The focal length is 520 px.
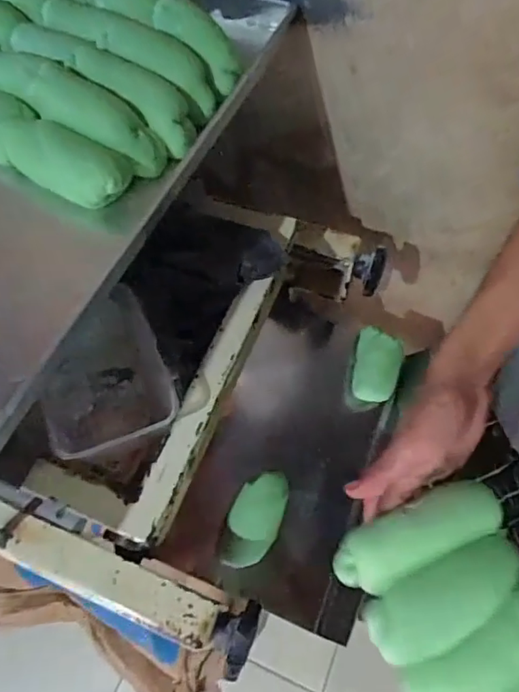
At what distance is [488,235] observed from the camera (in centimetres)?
71.8

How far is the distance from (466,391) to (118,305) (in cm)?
34.8

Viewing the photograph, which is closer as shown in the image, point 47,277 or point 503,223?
point 47,277

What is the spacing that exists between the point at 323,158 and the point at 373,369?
1.007 feet

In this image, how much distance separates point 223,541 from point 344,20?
0.587m

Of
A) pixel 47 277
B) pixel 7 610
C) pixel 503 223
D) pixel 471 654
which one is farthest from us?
pixel 7 610

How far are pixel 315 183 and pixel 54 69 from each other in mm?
416

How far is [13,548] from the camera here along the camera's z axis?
20.05 inches

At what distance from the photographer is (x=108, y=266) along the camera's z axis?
1.691 feet

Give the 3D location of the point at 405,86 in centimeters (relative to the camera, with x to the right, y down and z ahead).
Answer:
(16.0, -28.4, 56.9)

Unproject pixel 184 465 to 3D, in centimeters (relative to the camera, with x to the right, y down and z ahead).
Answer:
(-7.0, 11.1, 48.5)

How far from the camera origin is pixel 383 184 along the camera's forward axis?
72.5 centimetres

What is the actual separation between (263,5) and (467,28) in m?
0.221

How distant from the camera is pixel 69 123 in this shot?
0.443 metres

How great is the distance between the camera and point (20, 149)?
1.422 ft

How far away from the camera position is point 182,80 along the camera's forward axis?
482 mm

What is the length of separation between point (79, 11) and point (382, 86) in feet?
1.092

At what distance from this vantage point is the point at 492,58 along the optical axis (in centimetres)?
51.4

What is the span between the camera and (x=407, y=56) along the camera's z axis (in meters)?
0.530

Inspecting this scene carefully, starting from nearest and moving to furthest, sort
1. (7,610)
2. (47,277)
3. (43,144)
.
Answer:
(43,144), (47,277), (7,610)

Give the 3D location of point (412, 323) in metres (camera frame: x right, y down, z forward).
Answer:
(0.275, -0.041, 0.940)

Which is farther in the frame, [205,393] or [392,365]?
[392,365]

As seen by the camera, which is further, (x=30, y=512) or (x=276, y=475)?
(x=276, y=475)
